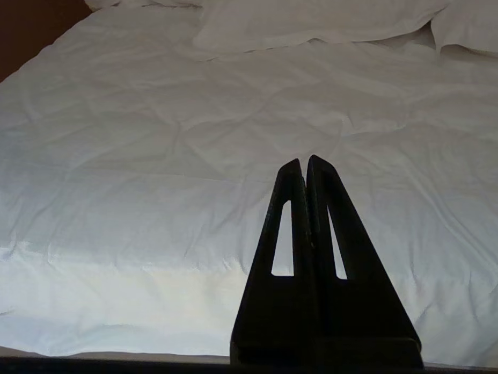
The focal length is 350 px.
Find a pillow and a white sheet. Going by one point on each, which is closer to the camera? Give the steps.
Pillow: pixel (257, 18), depth ≈ 90.3 cm
White sheet: pixel (104, 165), depth ≈ 60.0 cm
Comparison: 60.0 < 90.3
Answer: white sheet
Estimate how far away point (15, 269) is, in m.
0.529
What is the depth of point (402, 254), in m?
0.471
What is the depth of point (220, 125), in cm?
67.5
